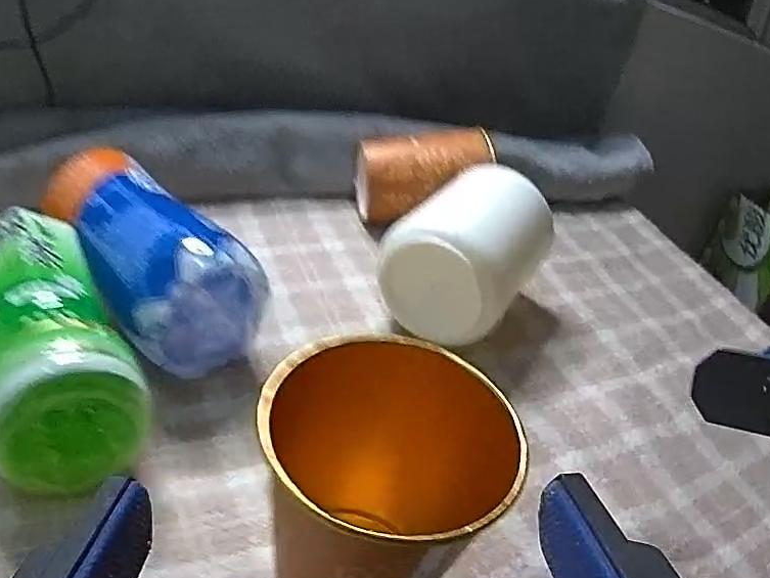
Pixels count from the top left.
What width must the gripper clear to close on the white cup (centimeters)? Roughly is fine. -> 7 cm
Nearer to camera: the green bottle, or the white cup? -> The green bottle
how far the white cup near (457, 257) from the green bottle near (59, 381)
Measure in centimeters. Roughly is fine. -> 18 cm
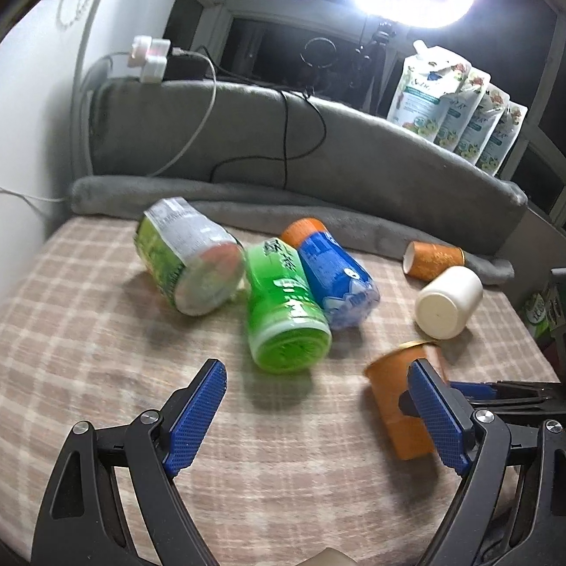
What width must the gripper clear to close on the green bottle (centimeters)? Roughly is fine. -> 5 cm
Nearer to camera: the grey blanket near (261, 209), or the green bottle? -> The green bottle
how far the grey blanket near (261, 209) from the green bottle near (290, 335)
Measure in centimeters. Roughly is fine. -> 22 cm
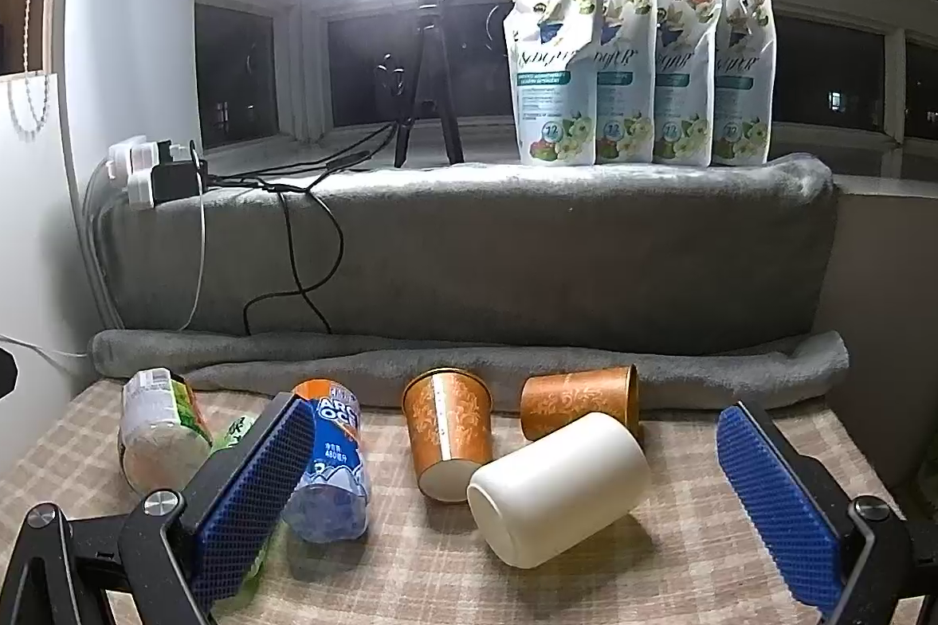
What width must the gripper clear to close on the orange paper cup near (445, 404) (centimeters)? Roughly is fine. -> 6 cm
Nearer to camera: the grey blanket near (790, 371), or the white cup near (538, 501)? -> The white cup
how far the tripod near (400, 83) from the orange paper cup near (445, 404)
Measure in centimeters. Roughly is fine. -> 31 cm
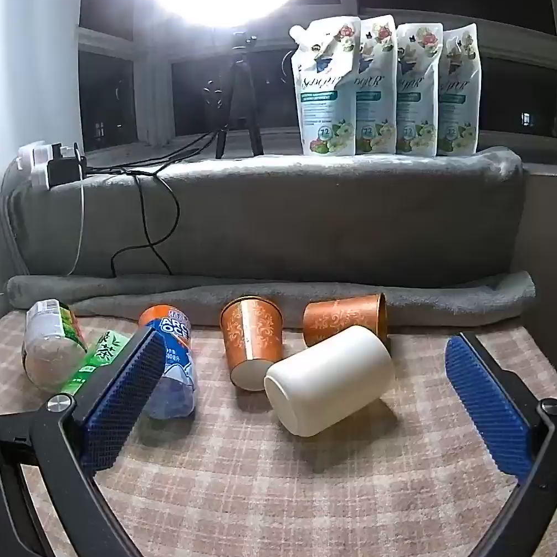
Nearer to camera: the white cup near (327, 382), or the orange paper cup near (250, 319)? -> The white cup
how far the white cup near (327, 382) from the plaid blanket near (238, 509)
Measure in centimeters. Roughly is fine. -> 12 cm
